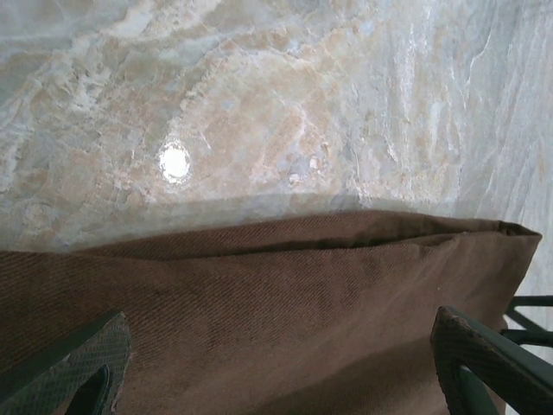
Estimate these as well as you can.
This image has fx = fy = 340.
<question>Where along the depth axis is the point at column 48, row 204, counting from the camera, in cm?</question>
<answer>11.5 centimetres.</answer>
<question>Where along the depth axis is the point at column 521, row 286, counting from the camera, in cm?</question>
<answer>43.1 centimetres.</answer>
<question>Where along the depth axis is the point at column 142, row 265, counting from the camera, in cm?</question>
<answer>12.6 centimetres.</answer>
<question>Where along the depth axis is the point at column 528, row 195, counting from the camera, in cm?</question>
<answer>41.0 centimetres.</answer>
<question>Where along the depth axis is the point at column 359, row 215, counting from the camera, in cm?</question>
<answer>20.6 centimetres.</answer>
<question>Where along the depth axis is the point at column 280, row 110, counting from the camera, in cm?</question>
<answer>17.0 centimetres.</answer>
